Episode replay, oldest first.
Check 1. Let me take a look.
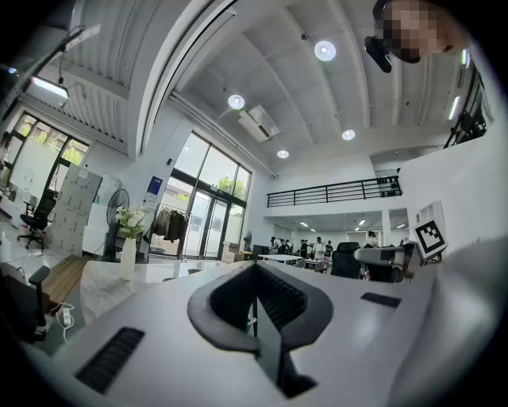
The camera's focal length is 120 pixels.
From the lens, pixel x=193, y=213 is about 3.89 metres away.
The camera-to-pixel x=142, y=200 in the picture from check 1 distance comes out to 2.46 metres.
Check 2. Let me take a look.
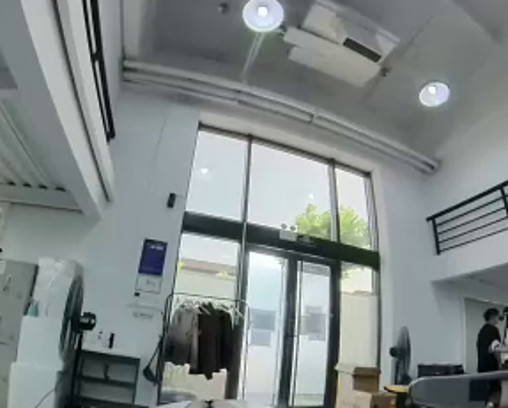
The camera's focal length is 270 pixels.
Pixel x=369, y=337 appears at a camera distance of 4.09 metres.
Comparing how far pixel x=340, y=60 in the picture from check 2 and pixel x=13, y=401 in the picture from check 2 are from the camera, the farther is pixel x=340, y=60 in the picture from check 2.
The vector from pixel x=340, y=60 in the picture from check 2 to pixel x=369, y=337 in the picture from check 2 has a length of 4.49 metres.
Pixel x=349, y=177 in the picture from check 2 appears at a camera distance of 5.52 metres.
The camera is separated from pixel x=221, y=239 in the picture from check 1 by 4.67 metres.
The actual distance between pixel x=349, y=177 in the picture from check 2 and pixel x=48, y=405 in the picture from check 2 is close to 6.00 metres.
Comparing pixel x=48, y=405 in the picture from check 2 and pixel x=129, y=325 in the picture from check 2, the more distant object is pixel x=129, y=325 in the picture from check 2.
